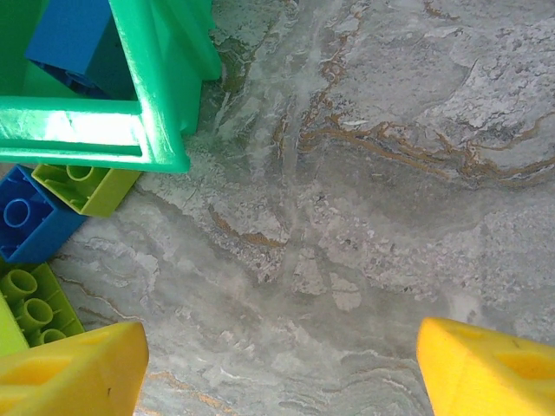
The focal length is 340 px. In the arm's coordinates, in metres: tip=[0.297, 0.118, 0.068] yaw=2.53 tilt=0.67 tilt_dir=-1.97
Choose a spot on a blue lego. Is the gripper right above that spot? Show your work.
Blue lego: at (73, 39)
Spot straight below the gripper: (302, 316)
Gap right in the picture ≈ -0.089 m
Gap up in the picture ≈ 0.116 m
Picture right, in the arm's axes = (cos(yaw), sin(yaw)) = (cos(2.53), sin(2.53)) = (-0.819, 0.574)
Picture up, in the arm's axes = (-sin(yaw), cos(yaw)) = (-0.574, -0.819)
Move = gap right × picture right + gap up × picture up = -0.089 × (-0.819, 0.574) + 0.116 × (-0.574, -0.819) = (0.006, -0.146) m
Target = tip + move = (0.297, 0.118) + (0.006, -0.146) = (0.303, -0.028) m
Length of the move = √(0.006² + (-0.146)²) = 0.146 m
Lined up (within 0.02 m)? 0.146 ≥ 0.02, so no
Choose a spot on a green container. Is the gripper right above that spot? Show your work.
Green container: at (155, 105)
Spot straight below the gripper: (302, 316)
Gap right in the picture ≈ -0.042 m
Gap up in the picture ≈ 0.073 m
Picture right, in the arm's axes = (cos(yaw), sin(yaw)) = (cos(2.53), sin(2.53)) = (-0.819, 0.574)
Picture up, in the arm's axes = (-sin(yaw), cos(yaw)) = (-0.574, -0.819)
Move = gap right × picture right + gap up × picture up = -0.042 × (-0.819, 0.574) + 0.073 × (-0.574, -0.819) = (-0.008, -0.084) m
Target = tip + move = (0.297, 0.118) + (-0.008, -0.084) = (0.289, 0.034) m
Length of the move = √((-0.008)² + (-0.084)²) = 0.084 m
Lined up (within 0.02 m)? 0.084 ≥ 0.02, so no
